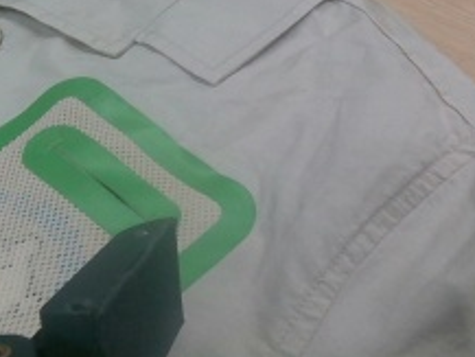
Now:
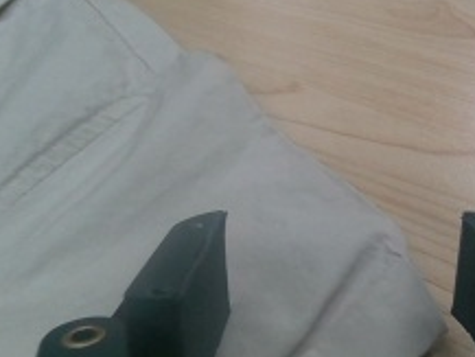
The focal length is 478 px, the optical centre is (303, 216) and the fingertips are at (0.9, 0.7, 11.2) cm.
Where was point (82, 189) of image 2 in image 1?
[425, 255]
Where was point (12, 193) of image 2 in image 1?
[359, 250]
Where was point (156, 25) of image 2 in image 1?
[460, 70]
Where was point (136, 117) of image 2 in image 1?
[464, 177]
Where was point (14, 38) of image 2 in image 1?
[316, 65]
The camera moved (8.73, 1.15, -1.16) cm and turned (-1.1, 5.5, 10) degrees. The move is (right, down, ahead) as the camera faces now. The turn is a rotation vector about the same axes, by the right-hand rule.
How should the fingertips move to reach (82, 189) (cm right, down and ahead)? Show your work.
Match in image 1: (425, 255)
Lens distortion: small
Without the rotation = (425, 255) rotated by (1.1, -5.5, -10) degrees = (381, 228)
Shift in x = 381 − 82 = 299 px
Pixels from centre = 381 − 303 = 78 px
Depth = (focal length × move right − pixels from centre × move ahead) / shift = (478 × 8.73 − 78 × (-1.16)) / 299 = (4172.94 − (-90.48)) / 299 = 4263.42 / 299 = 14.3 cm
Right of the camera = (x − centre x) × depth / focal length = (82 − 303) × 14.3 / 478 = -6.6 cm
Down from the camera = (y − centre y) × depth / focal length = (189 − 216) × 14.3 / 478 = -0.8 cm
From the fingertips = (right, down, depth) − fingertips = (-6.6, -0.8, 14.3) − (0.9, 0.7, 11.2) = (-7.5, -1.5, 3.1) cm
Between the fingers? no
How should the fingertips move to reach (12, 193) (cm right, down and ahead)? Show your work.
Match in image 1: (359, 250)
Lens distortion: small
Without the rotation = (359, 250) rotated by (1.1, -5.5, -10) degrees = (317, 234)
Shift in x = 317 − 12 = 305 px
Pixels from centre = 317 − 303 = 14 px
Depth = (focal length × move right − pixels from centre × move ahead) / shift = (478 × 8.73 − 14 × (-1.16)) / 305 = (4172.94 − (-16.24)) / 305 = 4189.18 / 305 = 13.7 cm
Right of the camera = (x − centre x) × depth / focal length = (12 − 303) × 13.7 / 478 = -8.3 cm
Down from the camera = (y − centre y) × depth / focal length = (193 − 216) × 13.7 / 478 = -0.7 cm
From the fingertips = (right, down, depth) − fingertips = (-8.3, -0.7, 13.7) − (0.9, 0.7, 11.2) = (-9.2, -1.4, 2.5) cm
Between the fingers? no
